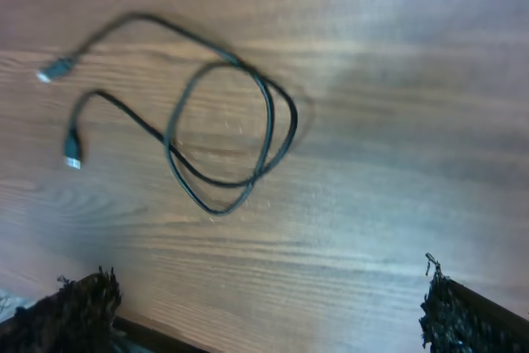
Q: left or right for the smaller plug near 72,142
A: left
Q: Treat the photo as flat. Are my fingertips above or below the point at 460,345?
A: above
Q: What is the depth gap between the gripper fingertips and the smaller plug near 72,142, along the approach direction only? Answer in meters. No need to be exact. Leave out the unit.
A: 0.25
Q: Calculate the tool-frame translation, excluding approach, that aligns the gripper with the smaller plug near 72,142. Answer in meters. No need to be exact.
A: 0.22 left, then 0.04 down
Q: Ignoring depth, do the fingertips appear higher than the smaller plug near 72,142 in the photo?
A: no
